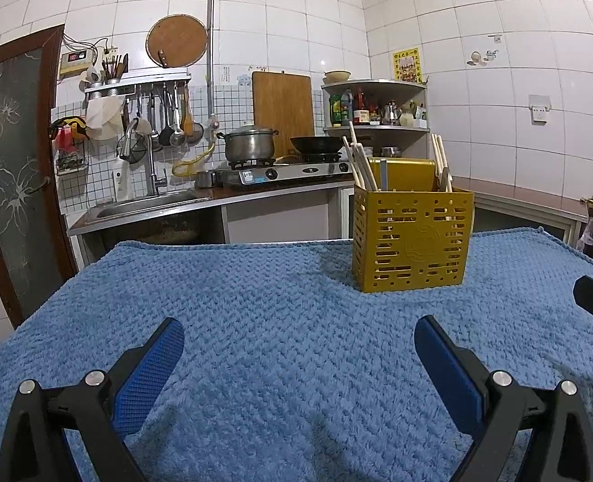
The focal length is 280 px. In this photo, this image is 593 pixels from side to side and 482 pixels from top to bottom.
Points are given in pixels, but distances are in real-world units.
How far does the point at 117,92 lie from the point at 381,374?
1563mm

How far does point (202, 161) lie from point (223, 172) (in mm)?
261

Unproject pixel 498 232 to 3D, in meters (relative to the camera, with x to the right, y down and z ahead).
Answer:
(0.467, -0.021, 0.527)

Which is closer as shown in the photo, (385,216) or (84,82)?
(385,216)

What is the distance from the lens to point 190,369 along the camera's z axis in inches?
8.68

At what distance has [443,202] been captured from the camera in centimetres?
30.8

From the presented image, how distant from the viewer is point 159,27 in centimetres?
109.8

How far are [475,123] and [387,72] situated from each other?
848 millimetres

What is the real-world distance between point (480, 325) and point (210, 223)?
1.043m

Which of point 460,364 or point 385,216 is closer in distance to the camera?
point 460,364

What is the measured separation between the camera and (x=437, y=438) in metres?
0.139

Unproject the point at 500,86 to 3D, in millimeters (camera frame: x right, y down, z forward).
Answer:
(1222, -927, 1158)

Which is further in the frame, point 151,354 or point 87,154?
point 87,154

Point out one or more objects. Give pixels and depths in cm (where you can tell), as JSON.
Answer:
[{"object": "sink counter", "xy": [148, 206]}, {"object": "yellow slotted utensil holder", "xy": [411, 243], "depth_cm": 32.4}, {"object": "pot", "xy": [250, 145], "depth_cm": 123.6}, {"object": "blue towel", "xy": [252, 315], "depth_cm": 30.5}]

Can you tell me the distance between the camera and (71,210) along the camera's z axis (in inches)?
45.17

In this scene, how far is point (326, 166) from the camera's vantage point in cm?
135.5

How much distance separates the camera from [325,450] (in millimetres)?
146

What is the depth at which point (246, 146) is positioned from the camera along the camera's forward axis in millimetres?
1235
